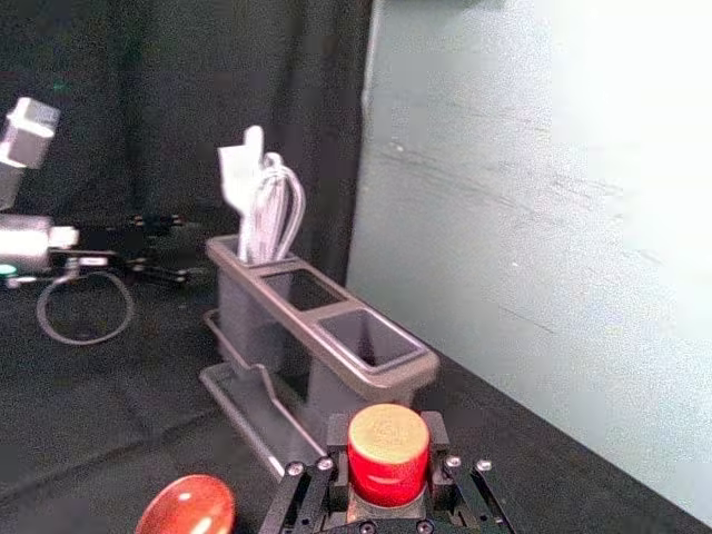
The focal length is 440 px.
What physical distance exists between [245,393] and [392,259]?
25.41 inches

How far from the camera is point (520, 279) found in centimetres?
81.1

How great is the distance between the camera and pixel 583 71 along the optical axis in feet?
2.183

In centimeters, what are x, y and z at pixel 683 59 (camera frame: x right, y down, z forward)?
(43.6, -27.7, 57.7)

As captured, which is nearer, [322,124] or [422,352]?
[422,352]

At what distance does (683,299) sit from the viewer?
62.9 cm

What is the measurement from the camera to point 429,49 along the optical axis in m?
0.851

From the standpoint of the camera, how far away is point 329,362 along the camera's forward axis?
0.273 meters

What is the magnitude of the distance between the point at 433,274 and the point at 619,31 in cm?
53.0

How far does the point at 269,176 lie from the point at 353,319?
0.438 ft

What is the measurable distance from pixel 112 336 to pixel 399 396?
0.386m

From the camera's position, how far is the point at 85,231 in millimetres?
457

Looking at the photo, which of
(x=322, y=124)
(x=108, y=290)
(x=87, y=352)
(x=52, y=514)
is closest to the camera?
(x=52, y=514)

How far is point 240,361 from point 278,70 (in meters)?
0.721

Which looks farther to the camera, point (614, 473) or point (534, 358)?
point (534, 358)

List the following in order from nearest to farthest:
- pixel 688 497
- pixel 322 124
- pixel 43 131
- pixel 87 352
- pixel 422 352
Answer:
pixel 422 352 < pixel 43 131 < pixel 87 352 < pixel 688 497 < pixel 322 124

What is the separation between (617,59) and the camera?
2.067ft

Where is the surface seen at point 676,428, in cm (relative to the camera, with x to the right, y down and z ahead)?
(49.7, 24.8, 67.0)

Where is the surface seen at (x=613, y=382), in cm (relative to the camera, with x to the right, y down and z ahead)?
(43.1, 19.1, 72.5)

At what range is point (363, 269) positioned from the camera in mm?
1123

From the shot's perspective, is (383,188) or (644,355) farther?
(383,188)

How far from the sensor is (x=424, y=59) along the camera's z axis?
0.866m
